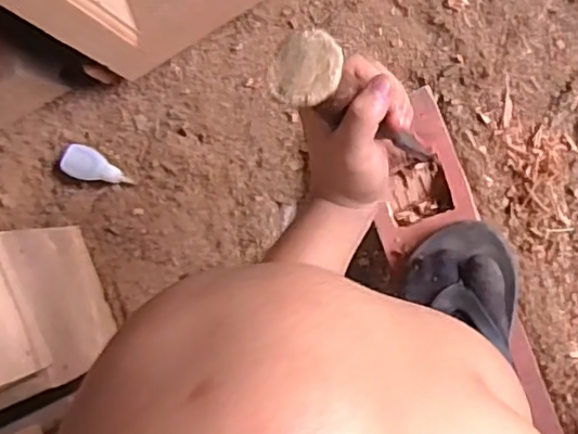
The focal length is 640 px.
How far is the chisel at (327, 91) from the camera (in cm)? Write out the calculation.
Endpoints: (267, 76), (433, 153)
True size: about 13.9 cm
Apparent size = sqrt((433 - 267)^2 + (153 - 76)^2) = 183 px
Distance from the camera = focal length * true size / apparent size = 640 * 13.9 / 183 = 48.6 cm
